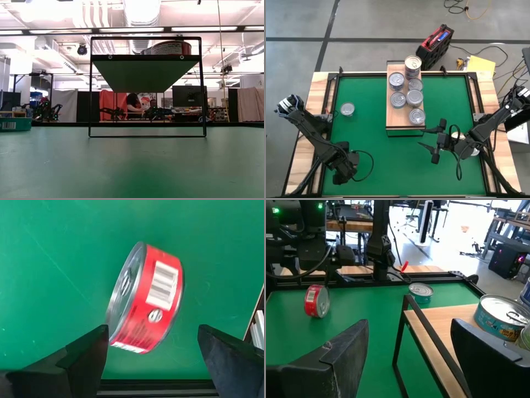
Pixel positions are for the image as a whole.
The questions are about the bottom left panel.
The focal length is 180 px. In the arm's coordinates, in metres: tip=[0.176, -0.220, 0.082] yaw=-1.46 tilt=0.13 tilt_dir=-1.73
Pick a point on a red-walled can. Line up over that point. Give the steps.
Red-walled can: pixel (147, 304)
Going straight down, the gripper lands at: (153, 330)
Offset right in the picture ≈ -0.004 m
Offset up in the picture ≈ 0.018 m
Picture right, in the arm's axes = (cos(yaw), sin(yaw)) = (cos(-1.46), sin(-1.46)) = (0.111, -0.994)
Picture up, in the arm's axes = (-sin(yaw), cos(yaw)) = (0.994, 0.111)
Move = offset right × picture right + offset up × picture up = -0.004 × (0.111, -0.994) + 0.018 × (0.994, 0.111) = (0.017, 0.006) m
Target = tip + move = (0.176, -0.220) + (0.017, 0.006) = (0.193, -0.214) m
Distance to move = √(0.017² + 0.006²) = 0.018 m
Lined up before moving (within 0.02 m)? 0.018 < 0.02, so yes
